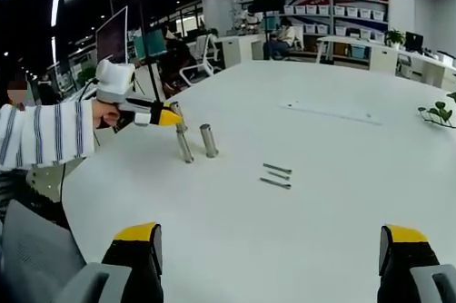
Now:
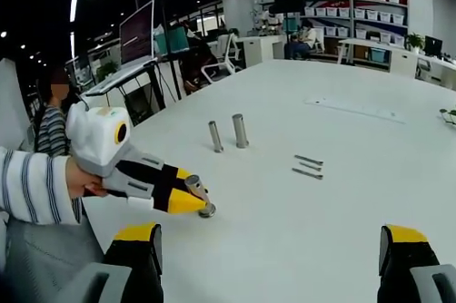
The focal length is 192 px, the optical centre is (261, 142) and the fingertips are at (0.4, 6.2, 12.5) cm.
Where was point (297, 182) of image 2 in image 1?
[264, 193]
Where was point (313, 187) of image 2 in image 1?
[280, 197]
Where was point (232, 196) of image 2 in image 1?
[200, 208]
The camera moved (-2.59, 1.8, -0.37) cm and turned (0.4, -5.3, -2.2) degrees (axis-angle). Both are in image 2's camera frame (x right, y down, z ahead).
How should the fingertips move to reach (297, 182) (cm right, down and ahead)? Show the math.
In image 1: (264, 193)
Lens distortion: small
Without the rotation = (264, 193) rotated by (-0.4, 5.3, 2.2) degrees = (280, 195)
Parallax in x = 280 - 297 = -17 px
Pixels from centre = 280 - 261 = 19 px
Depth = (focal length * move right - pixels from centre * move ahead) / parallax = (192 * (-2.59) - 19 * (-0.37)) / (-17) = (-497.28 - (-7.03)) / (-17) = -490.25 / (-17) = 28.8 cm
Right of the camera ≈ 5.6 cm
Down from the camera ≈ 6.2 cm
Offset = (right, down, depth) - fingertips = (5.6, 6.2, 28.8) - (0.4, 6.2, 12.5) = (5.2, 0.0, 16.3) cm
Would the fingertips close on that exact spot? no
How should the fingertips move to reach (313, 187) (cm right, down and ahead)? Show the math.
In image 1: (280, 197)
Lens distortion: too large to triangulate
Depth ≈ 27.0 cm
Right of the camera ≈ 7.8 cm
Down from the camera ≈ 6.6 cm
Offset = (right, down, depth) - fingertips = (7.8, 6.6, 27.0) - (0.4, 6.2, 12.5) = (7.4, 0.4, 14.5) cm
Would the fingertips close on that exact spot? no
